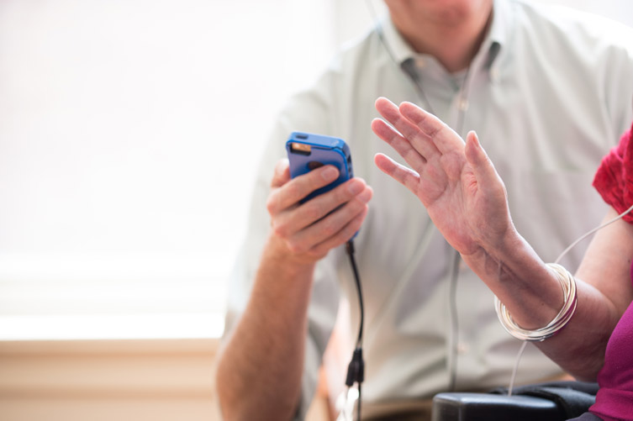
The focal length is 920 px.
Does the smartphone fall at a range of less than 100 cm from the camera?
[1] Yes [2] No
1
I need the actual distance from the smartphone seen at (318,157) to the cable connector seen at (356,368), not the on-screen one.
[1] 22.1 cm [2] 11.4 cm
1
Guess how far the cable connector seen at (356,368) is from the lens.
[1] 42.4 cm [2] 396.8 cm [3] 188.4 cm [4] 89.4 cm
4
what depth is the silver bangle bracelet seen at (554,323) at
[1] 17.6 cm [2] 35.5 cm [3] 71.6 cm
3
Which has more distance from the camera: the point at (553,42) or the point at (581,313)?
[1] the point at (581,313) [2] the point at (553,42)
2
How far from the point at (553,42) is the silver bangle bracelet seen at (554,323)?
[1] 43.9 cm [2] 90.0 cm
1
The point at (419,293) — depth?
[1] 103.7 cm [2] 58.8 cm
1
the depth at the point at (549,238)?
[1] 162.7 cm [2] 96.0 cm
2
